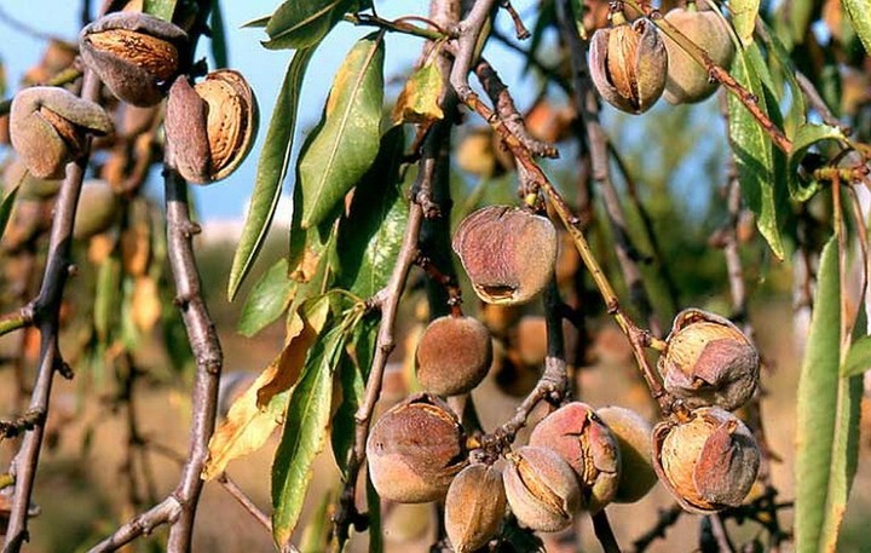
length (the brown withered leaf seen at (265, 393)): 0.074 m
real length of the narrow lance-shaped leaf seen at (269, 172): 0.086 m
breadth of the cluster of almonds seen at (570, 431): 0.117 m
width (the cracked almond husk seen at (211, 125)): 0.031 m
